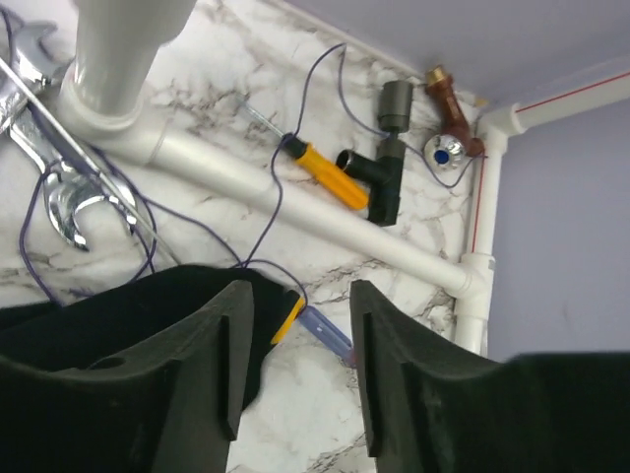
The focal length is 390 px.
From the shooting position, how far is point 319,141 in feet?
1.022

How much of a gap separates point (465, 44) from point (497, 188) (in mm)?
154

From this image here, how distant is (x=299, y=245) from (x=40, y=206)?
0.536 ft

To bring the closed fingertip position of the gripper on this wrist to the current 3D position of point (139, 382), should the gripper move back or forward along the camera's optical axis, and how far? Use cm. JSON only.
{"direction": "back", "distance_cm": 9.2}

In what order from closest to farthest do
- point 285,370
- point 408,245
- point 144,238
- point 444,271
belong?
point 144,238, point 285,370, point 408,245, point 444,271

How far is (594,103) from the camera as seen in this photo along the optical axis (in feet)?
1.170

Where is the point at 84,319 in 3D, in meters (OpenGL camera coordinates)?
(-0.121, -0.042, -0.198)

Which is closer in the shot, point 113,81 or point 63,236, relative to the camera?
point 113,81

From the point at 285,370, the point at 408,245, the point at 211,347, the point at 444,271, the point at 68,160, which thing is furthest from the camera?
the point at 444,271

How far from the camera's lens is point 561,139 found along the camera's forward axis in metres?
0.405

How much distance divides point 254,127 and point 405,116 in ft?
0.456

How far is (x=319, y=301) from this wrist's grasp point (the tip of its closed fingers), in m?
0.156

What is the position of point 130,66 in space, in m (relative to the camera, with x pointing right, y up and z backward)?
(-0.066, 0.061, -0.135)

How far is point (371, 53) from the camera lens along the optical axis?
35.4 cm

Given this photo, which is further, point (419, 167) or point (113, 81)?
point (419, 167)

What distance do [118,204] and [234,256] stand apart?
7.9 centimetres

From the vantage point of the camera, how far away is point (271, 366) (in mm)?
274

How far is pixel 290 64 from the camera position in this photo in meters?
0.300

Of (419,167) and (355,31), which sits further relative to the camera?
(419,167)

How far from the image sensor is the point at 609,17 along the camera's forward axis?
0.312m

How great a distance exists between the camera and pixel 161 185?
23.7 centimetres

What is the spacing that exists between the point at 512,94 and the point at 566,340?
270 millimetres

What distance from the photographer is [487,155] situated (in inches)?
16.80

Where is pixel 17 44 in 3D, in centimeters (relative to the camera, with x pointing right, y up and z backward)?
(-15.1, 9.7, -19.2)

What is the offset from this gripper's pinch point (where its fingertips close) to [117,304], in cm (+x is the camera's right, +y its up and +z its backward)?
(-10.3, -1.6, -6.0)

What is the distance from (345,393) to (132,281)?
18.7 centimetres

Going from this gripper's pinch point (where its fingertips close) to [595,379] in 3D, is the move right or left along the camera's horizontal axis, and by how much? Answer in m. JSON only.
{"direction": "right", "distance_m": 0.029}
